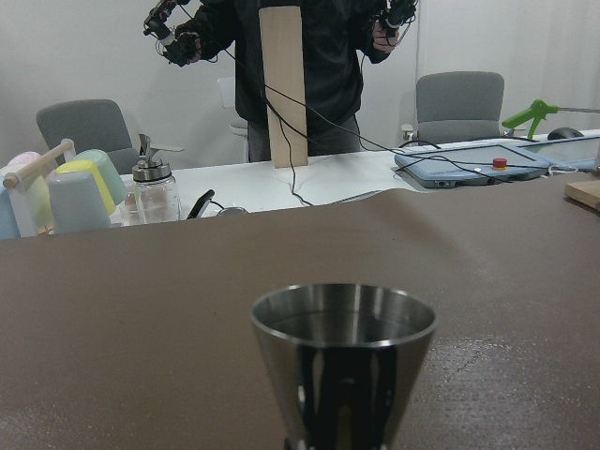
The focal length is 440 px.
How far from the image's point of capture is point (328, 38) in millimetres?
1203

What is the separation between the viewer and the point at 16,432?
26.3 centimetres

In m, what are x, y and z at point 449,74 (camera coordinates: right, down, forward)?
(0.794, -0.815, 2.322)

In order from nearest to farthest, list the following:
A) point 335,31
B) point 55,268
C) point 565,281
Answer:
point 565,281 < point 55,268 < point 335,31

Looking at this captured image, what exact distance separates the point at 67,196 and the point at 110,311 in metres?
0.28

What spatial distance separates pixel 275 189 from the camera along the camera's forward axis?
40.61 inches

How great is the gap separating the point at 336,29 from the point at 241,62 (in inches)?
11.14

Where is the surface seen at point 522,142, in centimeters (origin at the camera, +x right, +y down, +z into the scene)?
(64.0, -24.4, 125.5)

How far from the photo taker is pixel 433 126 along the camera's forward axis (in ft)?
7.84

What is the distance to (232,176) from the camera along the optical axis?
3.791 ft

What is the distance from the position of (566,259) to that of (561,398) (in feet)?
0.67

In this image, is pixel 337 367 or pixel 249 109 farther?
pixel 249 109

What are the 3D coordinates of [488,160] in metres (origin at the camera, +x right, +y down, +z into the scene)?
(0.445, -0.158, 1.031)

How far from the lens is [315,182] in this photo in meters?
1.07

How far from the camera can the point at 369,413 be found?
16.6 cm

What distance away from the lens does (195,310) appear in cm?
37.8

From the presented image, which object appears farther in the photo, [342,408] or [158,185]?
[158,185]

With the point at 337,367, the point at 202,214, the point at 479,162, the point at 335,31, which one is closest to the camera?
the point at 337,367

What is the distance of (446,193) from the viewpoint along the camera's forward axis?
0.62 m

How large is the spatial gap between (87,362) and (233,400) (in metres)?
0.12

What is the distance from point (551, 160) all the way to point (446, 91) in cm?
147.6

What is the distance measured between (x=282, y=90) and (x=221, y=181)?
285mm
